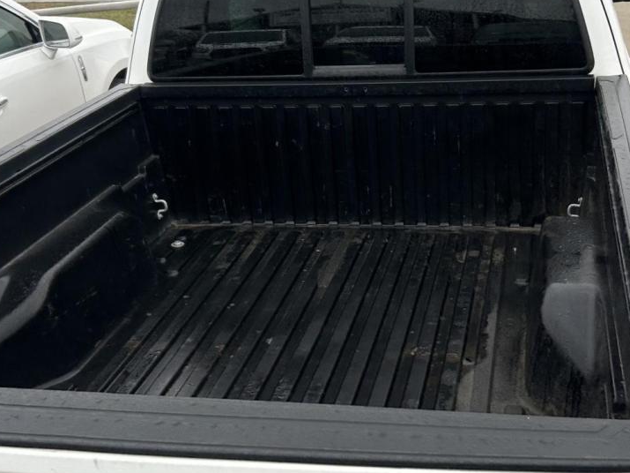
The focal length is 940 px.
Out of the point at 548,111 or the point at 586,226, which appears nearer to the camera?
the point at 586,226

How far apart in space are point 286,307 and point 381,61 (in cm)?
110

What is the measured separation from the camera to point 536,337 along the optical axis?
2886 millimetres

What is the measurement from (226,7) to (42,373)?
1.72 meters

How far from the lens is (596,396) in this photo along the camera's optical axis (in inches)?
86.3

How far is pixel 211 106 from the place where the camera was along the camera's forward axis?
3945mm

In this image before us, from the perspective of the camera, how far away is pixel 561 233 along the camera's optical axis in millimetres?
3055

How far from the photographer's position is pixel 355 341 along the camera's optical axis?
3.27 meters

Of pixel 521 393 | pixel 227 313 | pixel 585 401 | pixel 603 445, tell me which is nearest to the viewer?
pixel 603 445

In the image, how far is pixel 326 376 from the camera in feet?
10.1

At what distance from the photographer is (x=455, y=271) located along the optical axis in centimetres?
369

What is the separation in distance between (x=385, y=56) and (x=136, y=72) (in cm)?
105

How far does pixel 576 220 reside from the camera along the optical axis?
10.5 feet

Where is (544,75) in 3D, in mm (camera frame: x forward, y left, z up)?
(3661, -906, 633)

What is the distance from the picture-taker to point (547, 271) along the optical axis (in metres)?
2.84

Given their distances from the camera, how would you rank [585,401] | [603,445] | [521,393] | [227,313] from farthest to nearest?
1. [227,313]
2. [521,393]
3. [585,401]
4. [603,445]

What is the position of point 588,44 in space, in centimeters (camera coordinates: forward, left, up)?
(357, -105, 74)

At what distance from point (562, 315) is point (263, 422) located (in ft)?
3.65

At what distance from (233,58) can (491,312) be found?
59.3 inches

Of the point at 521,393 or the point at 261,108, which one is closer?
the point at 521,393

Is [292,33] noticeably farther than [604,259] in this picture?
Yes

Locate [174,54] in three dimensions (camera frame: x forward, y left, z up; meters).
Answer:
(3.96, 0.59, 0.77)

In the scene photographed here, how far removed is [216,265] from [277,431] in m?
2.43
